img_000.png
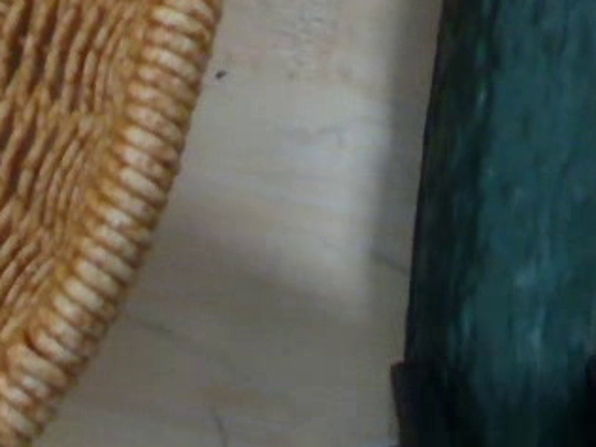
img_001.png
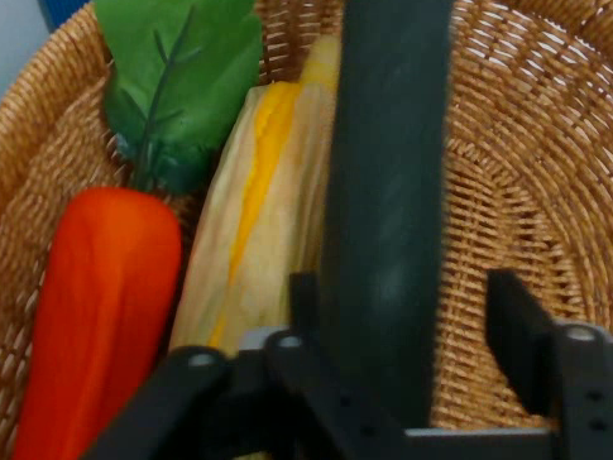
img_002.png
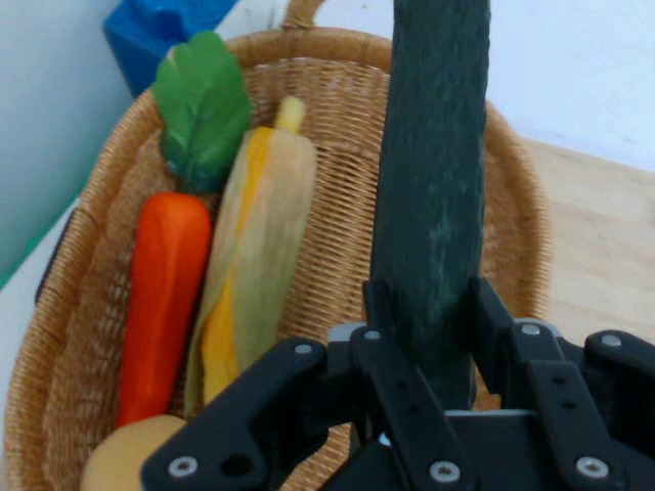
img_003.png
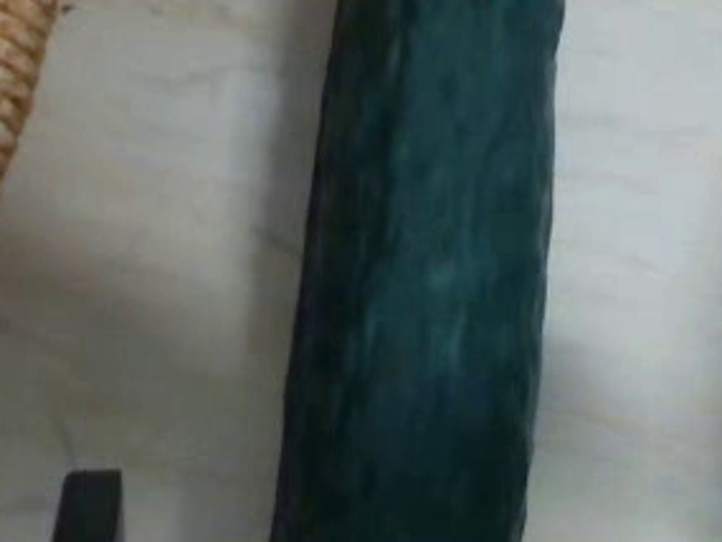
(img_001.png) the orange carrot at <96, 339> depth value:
0.24 metres.
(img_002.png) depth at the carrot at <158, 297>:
0.37 metres.
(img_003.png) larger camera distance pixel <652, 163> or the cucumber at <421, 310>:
Pixel <652, 163>.
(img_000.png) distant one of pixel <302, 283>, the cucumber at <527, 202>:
Pixel <302, 283>.
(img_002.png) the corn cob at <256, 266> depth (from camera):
0.36 metres.
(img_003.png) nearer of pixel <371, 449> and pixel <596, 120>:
Pixel <371, 449>.
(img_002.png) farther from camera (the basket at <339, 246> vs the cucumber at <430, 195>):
The basket.
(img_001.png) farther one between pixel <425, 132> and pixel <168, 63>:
Pixel <168, 63>.
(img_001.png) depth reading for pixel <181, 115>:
0.28 metres.
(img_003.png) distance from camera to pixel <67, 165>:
0.25 metres.
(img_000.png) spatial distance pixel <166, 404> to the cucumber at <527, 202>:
0.09 metres.
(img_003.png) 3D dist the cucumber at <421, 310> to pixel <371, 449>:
0.02 metres.
